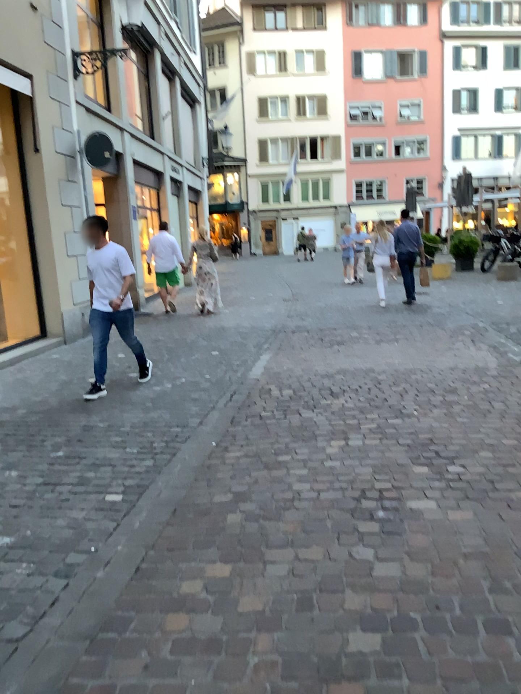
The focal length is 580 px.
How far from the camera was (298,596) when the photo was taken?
2.13 meters

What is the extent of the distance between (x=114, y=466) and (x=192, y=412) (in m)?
1.12

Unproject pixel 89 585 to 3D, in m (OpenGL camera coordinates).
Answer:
(-0.69, -1.00, -2.34)

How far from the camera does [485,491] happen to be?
2889mm

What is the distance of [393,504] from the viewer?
9.20 ft

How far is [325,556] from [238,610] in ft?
1.53

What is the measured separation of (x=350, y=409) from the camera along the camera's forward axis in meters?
4.38

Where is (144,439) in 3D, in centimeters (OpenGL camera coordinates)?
(-81, -70, -407)

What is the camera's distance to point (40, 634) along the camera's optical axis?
2.07m

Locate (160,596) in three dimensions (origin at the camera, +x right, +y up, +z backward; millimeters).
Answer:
(-381, -987, -2221)

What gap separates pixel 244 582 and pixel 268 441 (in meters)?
1.61

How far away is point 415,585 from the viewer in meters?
2.15

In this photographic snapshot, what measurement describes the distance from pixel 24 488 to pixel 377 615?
2.21 m

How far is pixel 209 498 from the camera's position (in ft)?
10.1

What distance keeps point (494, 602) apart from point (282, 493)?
123cm

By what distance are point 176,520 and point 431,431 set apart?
1.83 meters

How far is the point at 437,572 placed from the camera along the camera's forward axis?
87.5 inches

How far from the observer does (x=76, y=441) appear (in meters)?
4.06
